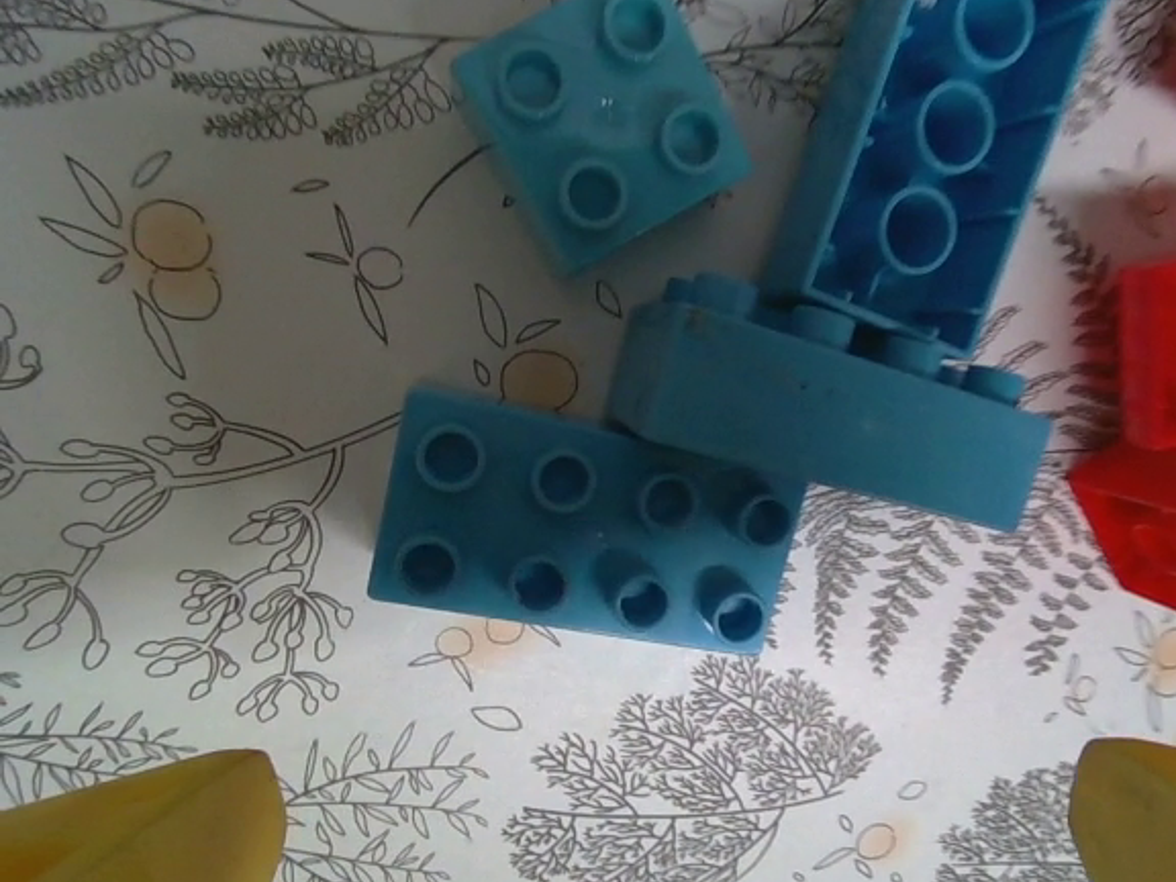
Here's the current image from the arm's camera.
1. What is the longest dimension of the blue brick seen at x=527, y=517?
6.2cm
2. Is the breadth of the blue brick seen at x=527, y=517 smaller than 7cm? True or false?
true
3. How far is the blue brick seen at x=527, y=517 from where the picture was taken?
11.6cm
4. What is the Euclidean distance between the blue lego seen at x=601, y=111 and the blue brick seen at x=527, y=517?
5.8cm
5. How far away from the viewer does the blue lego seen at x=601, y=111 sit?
10.8cm
